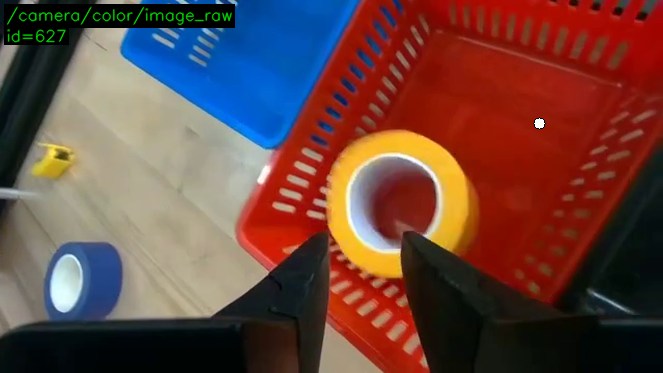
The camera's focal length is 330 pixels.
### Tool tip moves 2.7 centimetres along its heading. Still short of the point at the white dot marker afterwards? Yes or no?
yes

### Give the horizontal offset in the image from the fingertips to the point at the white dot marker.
8.1 centimetres to the right

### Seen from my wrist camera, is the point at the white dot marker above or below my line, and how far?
2.9 centimetres up

